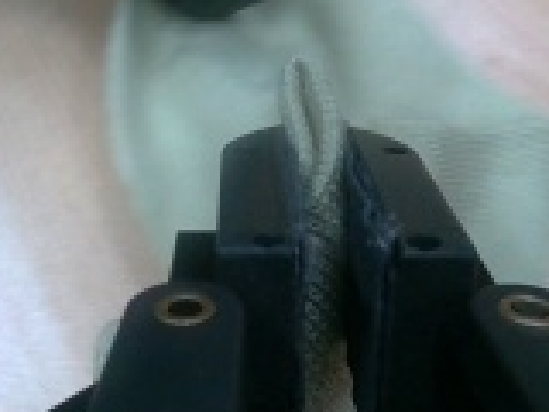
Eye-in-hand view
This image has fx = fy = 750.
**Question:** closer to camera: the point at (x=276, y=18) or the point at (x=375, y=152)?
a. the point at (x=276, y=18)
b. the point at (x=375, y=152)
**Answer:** b

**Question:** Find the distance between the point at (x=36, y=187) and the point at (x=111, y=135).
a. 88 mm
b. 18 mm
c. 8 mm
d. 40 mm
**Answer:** b

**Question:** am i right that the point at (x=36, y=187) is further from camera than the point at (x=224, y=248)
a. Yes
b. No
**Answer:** a

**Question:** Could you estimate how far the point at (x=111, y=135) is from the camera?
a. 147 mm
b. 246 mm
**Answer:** a

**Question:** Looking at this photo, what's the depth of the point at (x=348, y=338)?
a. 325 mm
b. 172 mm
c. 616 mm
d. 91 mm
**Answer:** d

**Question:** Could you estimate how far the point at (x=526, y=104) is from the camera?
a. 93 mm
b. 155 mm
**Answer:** b

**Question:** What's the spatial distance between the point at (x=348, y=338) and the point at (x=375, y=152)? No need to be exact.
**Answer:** 24 mm

